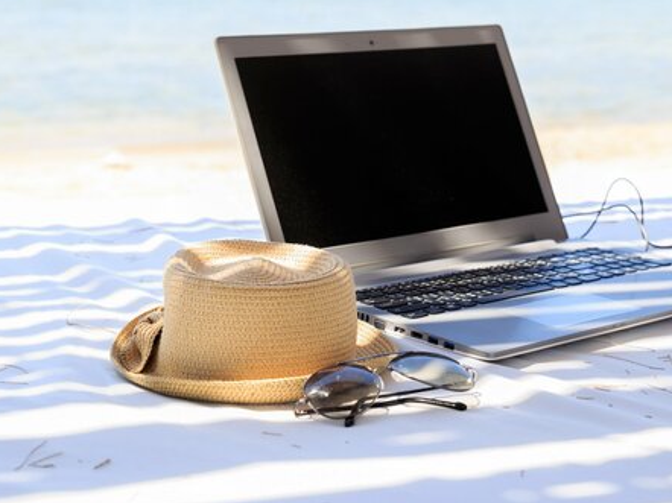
Q1. The sunglasses — depth? Report lengths in m. Just the number.
A1. 1.27

Q2. depth of point (362, 444)
Report lengths in m. Just the number.
A2. 1.23

Q3. Which is further into the scene, the laptop keyboard or the straw hat?
A3. laptop keyboard

